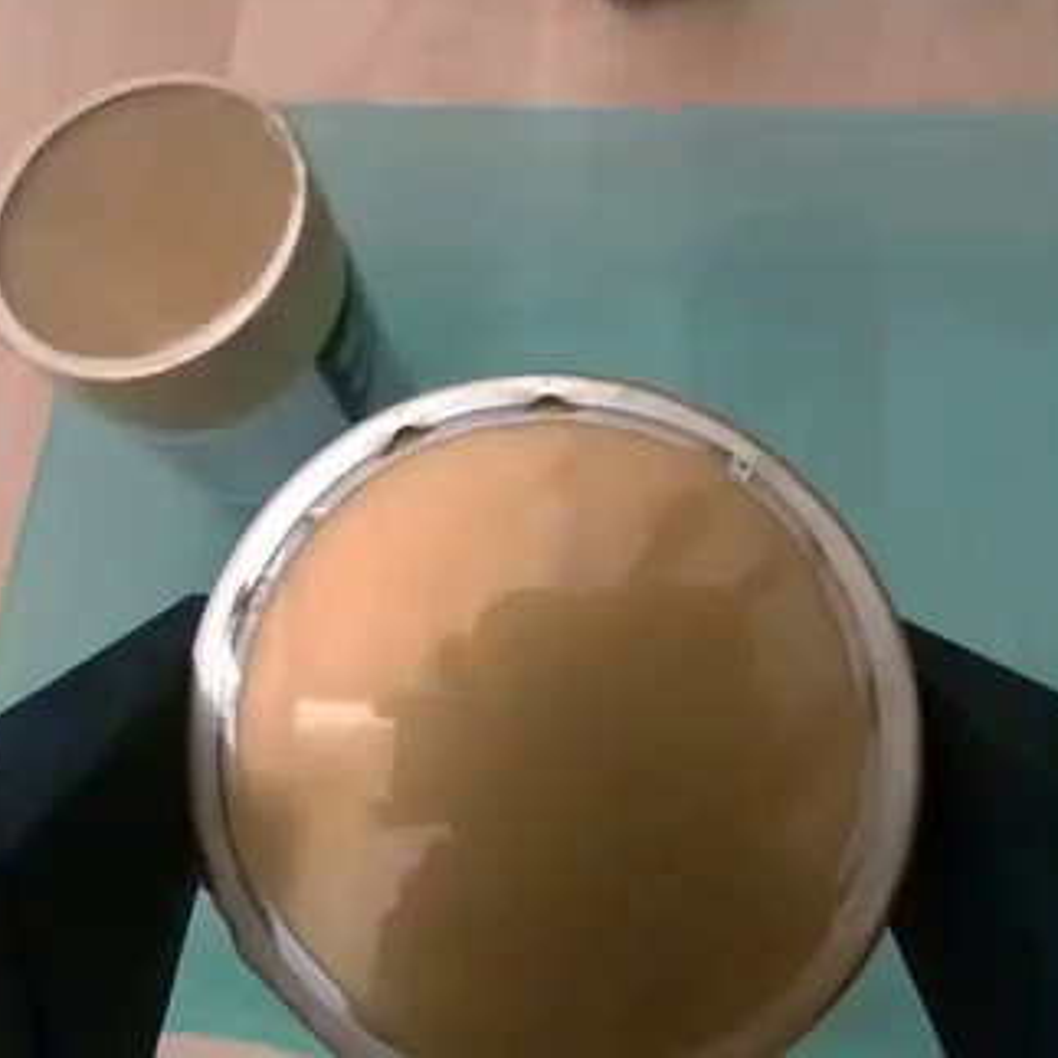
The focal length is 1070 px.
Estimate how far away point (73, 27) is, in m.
0.341
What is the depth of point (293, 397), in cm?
18.8
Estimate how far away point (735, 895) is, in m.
0.081
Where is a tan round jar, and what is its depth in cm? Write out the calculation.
Location: (551, 741)
Endpoints: (194, 717), (918, 717)
Size in the image = 918 − 194 = 724 px
Physical size ≈ 5.7 cm
Depth = focal length × physical size ÷ size in the image = 1070 × 5.7 ÷ 724 = 8.4 cm
